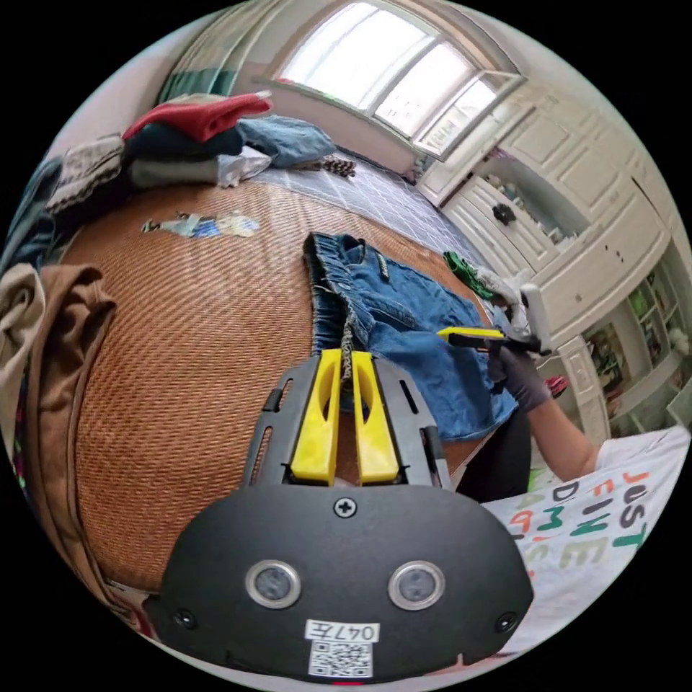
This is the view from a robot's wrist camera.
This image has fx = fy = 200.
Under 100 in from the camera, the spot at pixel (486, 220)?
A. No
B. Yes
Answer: B
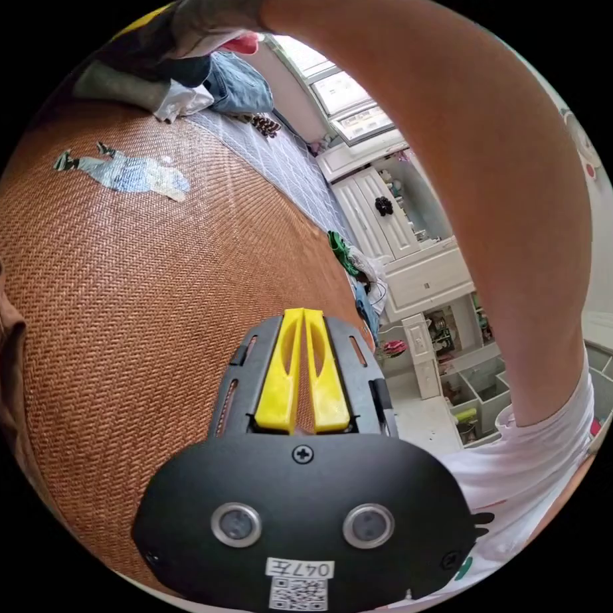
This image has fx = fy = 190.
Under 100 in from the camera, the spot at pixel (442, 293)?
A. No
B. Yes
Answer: B
